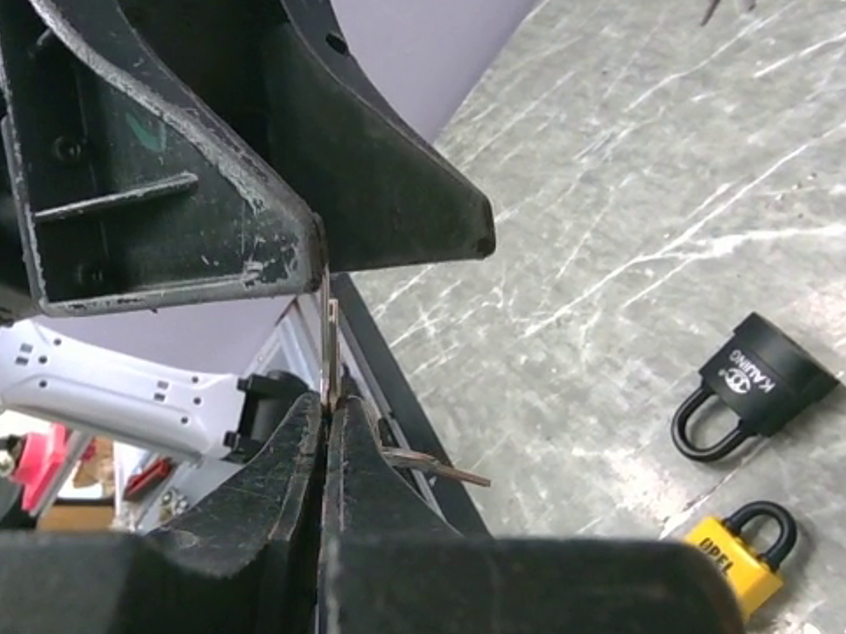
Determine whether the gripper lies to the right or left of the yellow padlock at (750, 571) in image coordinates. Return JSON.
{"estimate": "left"}
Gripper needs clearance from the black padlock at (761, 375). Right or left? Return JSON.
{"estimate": "left"}
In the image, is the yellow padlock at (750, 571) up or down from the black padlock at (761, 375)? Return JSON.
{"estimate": "down"}
